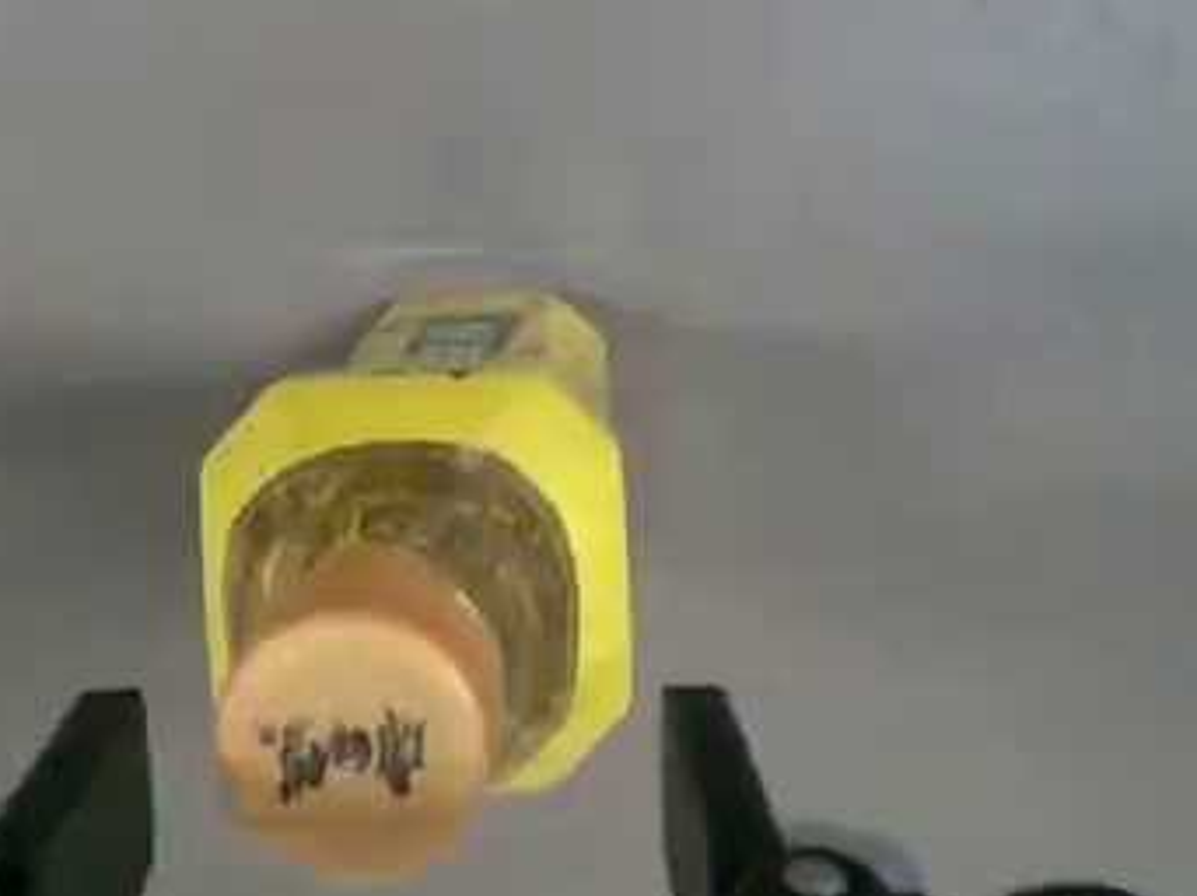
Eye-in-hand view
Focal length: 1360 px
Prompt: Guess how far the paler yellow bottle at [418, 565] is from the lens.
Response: 0.149 m.

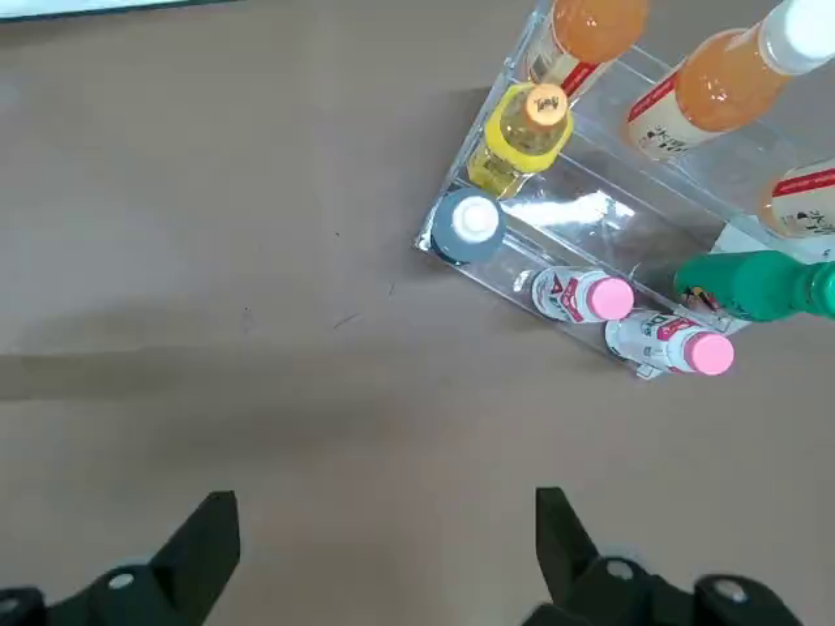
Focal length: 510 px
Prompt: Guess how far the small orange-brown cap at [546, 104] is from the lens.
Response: 0.338 m.

